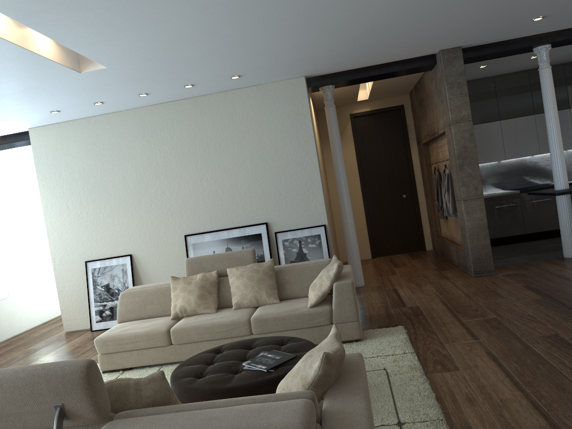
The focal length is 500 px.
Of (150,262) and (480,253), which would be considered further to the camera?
(150,262)

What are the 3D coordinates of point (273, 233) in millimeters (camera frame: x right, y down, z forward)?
(-172, 256, 6782)

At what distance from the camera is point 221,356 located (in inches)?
143

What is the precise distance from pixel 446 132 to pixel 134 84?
411cm

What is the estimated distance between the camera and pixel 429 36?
569cm

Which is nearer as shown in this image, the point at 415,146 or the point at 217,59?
the point at 217,59

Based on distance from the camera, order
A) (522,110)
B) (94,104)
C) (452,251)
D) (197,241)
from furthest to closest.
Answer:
1. (522,110)
2. (452,251)
3. (197,241)
4. (94,104)

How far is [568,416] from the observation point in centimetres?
271

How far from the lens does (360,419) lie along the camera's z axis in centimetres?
180

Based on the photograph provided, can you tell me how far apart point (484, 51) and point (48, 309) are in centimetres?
795

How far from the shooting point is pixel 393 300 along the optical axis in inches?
234

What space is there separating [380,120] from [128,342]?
653cm

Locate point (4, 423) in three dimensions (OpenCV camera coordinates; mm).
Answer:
(-1084, 806, 1909)

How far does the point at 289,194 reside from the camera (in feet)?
22.1

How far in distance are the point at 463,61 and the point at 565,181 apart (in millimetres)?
2135

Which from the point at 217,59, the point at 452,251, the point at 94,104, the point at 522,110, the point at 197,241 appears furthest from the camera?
the point at 522,110

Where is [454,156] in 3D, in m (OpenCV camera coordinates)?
(2.22, -0.77, 6.51)

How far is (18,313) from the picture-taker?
305 inches

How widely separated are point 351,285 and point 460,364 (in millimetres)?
1173

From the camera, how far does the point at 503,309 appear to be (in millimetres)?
4873

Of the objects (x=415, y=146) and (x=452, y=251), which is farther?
(x=415, y=146)

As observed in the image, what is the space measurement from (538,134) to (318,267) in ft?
19.4

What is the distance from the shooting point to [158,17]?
3.91 meters
